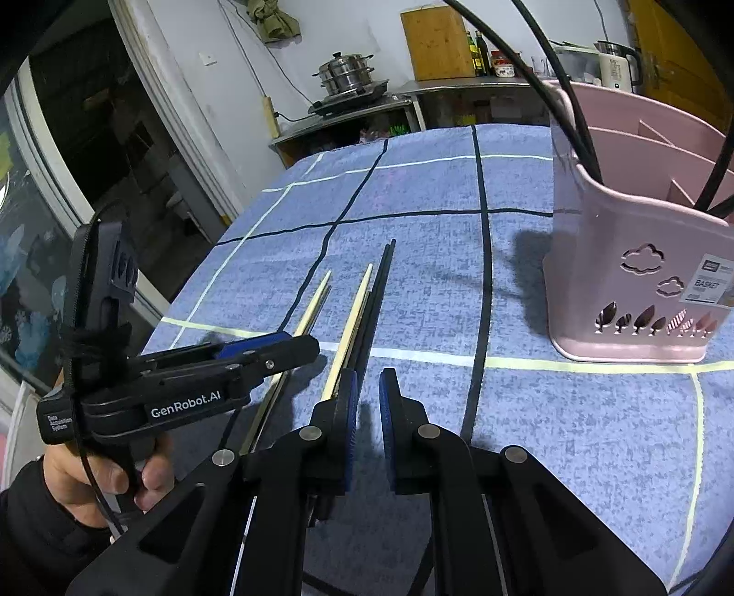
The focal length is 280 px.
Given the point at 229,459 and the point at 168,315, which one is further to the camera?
the point at 168,315

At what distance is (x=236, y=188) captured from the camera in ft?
3.689

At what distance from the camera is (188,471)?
16.7cm

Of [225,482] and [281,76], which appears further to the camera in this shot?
[281,76]

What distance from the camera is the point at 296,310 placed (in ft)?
0.800

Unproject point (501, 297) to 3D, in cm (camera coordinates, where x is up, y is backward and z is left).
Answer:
(0.7, -18.0, -9.5)

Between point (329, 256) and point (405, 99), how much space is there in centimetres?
102.4

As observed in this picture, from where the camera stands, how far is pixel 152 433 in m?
0.084

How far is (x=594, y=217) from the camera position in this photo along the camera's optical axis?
7.9cm

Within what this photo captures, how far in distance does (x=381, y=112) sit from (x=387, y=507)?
1.241 meters

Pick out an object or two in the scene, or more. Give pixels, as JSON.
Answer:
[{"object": "electric kettle", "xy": [616, 63]}, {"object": "wooden cutting board", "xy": [436, 45]}]

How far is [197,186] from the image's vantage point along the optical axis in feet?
4.779

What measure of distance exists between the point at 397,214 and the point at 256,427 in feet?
0.786

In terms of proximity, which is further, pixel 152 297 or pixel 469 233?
pixel 152 297

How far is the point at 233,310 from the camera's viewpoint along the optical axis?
0.914 feet

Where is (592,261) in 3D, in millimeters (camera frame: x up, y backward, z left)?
(21, -94, -101)

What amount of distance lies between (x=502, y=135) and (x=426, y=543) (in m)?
0.505

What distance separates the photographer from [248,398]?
112 millimetres
